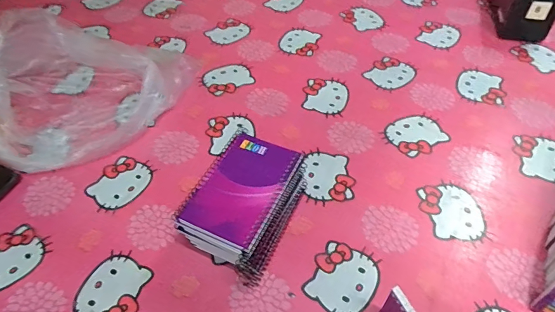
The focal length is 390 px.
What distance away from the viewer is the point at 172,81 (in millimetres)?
611

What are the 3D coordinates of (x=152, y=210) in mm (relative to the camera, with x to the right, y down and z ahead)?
(-161, 71, 501)

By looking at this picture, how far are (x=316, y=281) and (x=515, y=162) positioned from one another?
321 millimetres

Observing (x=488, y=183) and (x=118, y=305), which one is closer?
(x=118, y=305)

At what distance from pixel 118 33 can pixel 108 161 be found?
424mm

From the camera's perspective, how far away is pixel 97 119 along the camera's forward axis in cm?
60.3

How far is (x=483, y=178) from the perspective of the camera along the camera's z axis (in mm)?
506

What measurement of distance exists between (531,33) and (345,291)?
576 millimetres

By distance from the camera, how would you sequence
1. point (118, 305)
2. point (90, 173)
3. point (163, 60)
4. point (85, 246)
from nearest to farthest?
point (118, 305), point (85, 246), point (90, 173), point (163, 60)

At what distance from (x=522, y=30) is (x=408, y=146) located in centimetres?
34.3

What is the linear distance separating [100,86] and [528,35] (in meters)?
0.743

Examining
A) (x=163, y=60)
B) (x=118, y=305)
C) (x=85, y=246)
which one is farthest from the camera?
(x=163, y=60)

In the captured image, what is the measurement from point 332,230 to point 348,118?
0.192 meters

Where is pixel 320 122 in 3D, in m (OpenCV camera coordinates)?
(0.065, -0.050, 0.581)

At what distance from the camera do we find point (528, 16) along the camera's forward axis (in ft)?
2.147

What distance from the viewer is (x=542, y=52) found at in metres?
0.666

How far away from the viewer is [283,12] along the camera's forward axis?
786mm

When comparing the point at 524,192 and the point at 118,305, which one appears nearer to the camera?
the point at 118,305

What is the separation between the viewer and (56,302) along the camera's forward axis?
1.409 ft

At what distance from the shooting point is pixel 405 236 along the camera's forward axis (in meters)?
0.457

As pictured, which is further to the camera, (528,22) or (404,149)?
(528,22)

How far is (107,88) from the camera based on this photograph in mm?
643

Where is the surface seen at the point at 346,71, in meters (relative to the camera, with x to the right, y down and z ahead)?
(0.117, -0.143, 0.653)
